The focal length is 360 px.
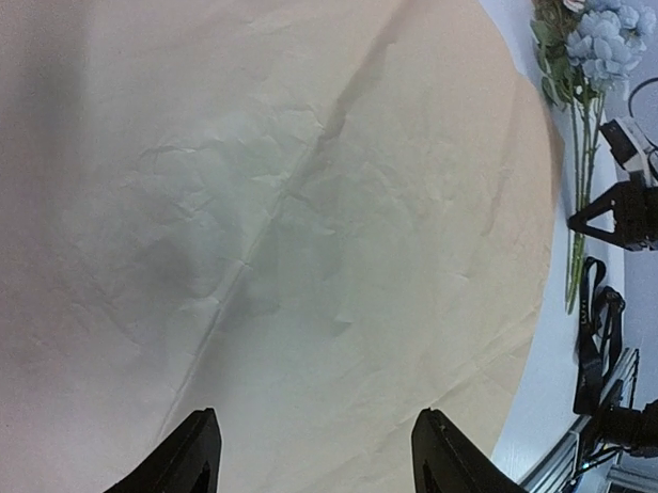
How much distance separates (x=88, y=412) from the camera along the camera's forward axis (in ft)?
0.42

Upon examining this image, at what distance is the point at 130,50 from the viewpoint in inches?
5.51

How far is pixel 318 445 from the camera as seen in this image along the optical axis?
0.19m

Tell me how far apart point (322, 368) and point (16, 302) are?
0.513 feet

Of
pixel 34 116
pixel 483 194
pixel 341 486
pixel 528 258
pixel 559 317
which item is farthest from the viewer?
pixel 559 317

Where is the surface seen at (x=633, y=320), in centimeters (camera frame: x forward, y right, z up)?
(51.7, 58.3, -14.3)

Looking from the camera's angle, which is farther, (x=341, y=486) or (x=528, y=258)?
(x=528, y=258)

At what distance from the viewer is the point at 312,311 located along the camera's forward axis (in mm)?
188

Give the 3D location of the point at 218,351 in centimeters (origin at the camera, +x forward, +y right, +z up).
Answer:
(16.2, -5.2, -5.0)

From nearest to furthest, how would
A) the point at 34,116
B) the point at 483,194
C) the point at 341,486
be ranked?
the point at 34,116, the point at 341,486, the point at 483,194

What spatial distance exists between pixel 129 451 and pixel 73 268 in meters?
0.09

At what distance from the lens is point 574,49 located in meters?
0.34

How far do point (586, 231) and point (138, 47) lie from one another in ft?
1.41

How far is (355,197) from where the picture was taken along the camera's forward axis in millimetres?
203

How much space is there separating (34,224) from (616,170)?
2.476ft

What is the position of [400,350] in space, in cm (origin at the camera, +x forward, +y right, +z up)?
(21.9, 4.5, -6.5)

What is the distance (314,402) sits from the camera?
0.616 feet

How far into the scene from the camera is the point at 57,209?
0.412 feet

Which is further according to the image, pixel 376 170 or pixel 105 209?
pixel 376 170

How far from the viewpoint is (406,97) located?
22.6 centimetres

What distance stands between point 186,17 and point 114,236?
117mm

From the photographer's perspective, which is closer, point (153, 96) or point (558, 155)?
point (153, 96)

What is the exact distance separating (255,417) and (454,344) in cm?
15.0
